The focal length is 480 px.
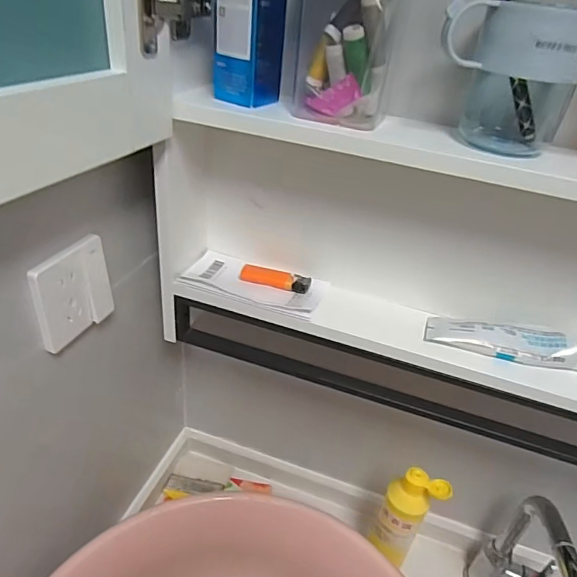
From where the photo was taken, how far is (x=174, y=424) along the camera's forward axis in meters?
0.776

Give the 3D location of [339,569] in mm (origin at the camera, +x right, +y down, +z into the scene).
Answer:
(60, 335, 547)

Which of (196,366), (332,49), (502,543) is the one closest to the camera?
(332,49)

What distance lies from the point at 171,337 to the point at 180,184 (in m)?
0.188

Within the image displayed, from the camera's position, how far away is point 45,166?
0.386m

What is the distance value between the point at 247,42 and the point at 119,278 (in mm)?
259

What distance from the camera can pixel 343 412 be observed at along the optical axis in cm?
96.0

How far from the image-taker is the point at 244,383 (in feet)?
3.265

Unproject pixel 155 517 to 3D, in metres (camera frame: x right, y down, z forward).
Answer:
(-0.154, 0.267, 0.538)

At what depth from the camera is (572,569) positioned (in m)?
0.472

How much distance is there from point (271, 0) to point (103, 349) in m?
0.373

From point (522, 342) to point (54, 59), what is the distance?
47.8 cm

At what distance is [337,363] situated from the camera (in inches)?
25.56

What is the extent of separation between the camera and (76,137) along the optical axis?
400 mm

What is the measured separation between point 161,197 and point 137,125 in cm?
7.6

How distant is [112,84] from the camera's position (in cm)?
40.9

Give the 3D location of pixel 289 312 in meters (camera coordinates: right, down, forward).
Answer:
(0.001, 0.027, 0.518)

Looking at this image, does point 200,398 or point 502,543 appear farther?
point 200,398

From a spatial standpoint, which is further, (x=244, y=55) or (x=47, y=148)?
(x=244, y=55)

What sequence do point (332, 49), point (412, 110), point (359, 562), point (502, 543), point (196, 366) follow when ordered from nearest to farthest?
point (332, 49) → point (412, 110) → point (359, 562) → point (502, 543) → point (196, 366)

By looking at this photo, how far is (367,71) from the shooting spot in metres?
0.410

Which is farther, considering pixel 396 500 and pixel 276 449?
pixel 276 449

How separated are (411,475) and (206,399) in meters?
0.543
